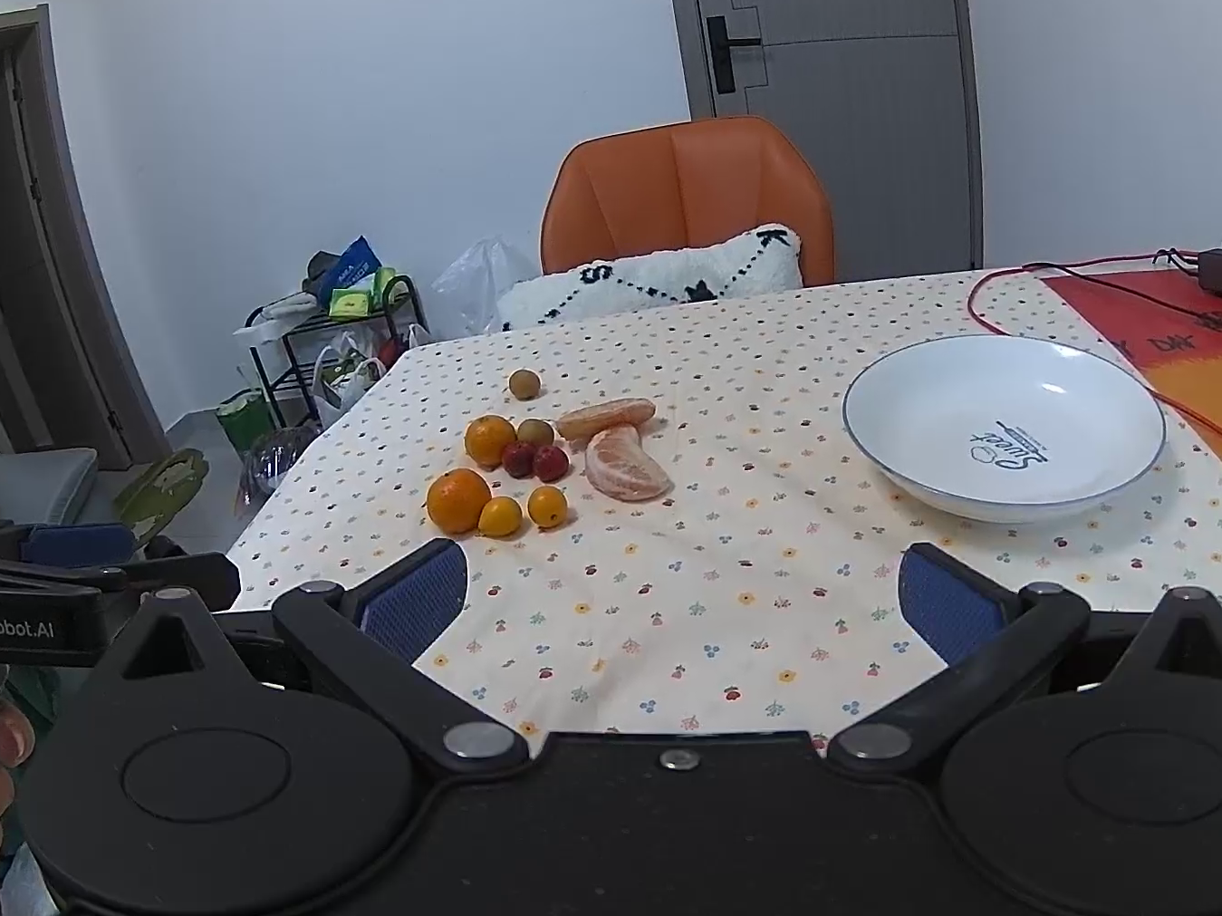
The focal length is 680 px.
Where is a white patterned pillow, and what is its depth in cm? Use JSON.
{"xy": [753, 262], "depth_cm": 103.8}
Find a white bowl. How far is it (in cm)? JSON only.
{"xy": [989, 426], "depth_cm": 42.3}
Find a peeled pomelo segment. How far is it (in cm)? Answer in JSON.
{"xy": [622, 471], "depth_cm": 42.5}
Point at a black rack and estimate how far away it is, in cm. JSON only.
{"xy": [300, 372], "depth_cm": 216.5}
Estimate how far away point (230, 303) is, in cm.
221.8
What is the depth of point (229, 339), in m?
2.284
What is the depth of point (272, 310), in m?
2.020
